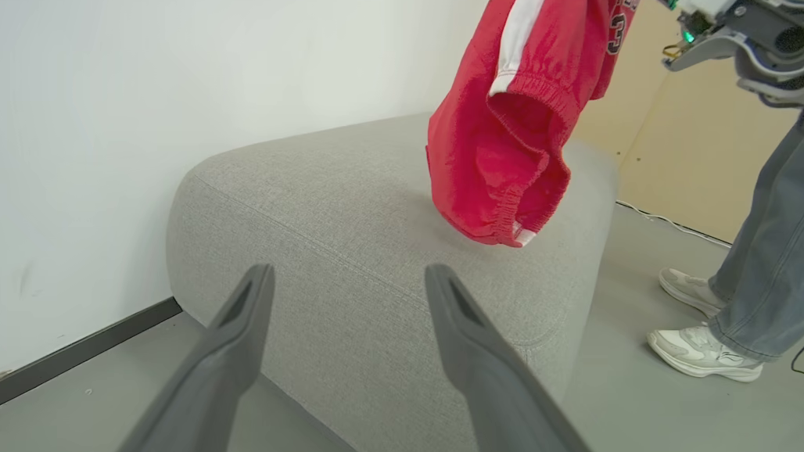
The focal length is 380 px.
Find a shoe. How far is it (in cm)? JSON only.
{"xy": [689, 348], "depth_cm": 79.2}
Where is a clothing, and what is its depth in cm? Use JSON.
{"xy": [543, 49], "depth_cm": 27.0}
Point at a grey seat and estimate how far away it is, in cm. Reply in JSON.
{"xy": [310, 203], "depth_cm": 44.0}
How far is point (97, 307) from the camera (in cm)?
57.2
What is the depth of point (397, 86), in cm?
93.4
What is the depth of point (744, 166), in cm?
138.7
